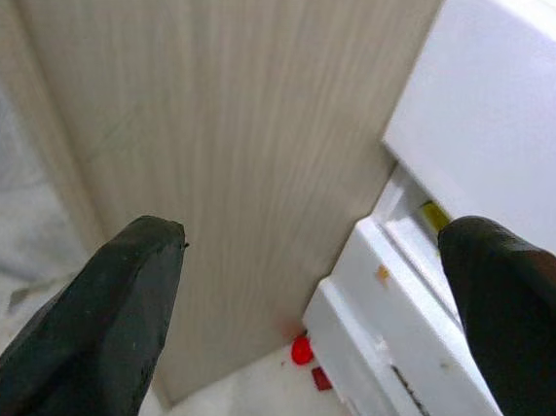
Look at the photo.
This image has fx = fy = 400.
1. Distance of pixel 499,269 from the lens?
I'd estimate 3.0 inches.
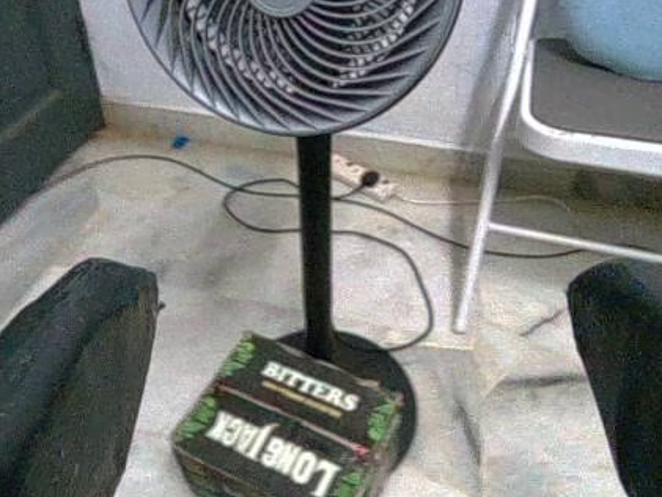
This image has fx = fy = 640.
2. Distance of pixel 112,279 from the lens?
I'd estimate 3.4 inches.
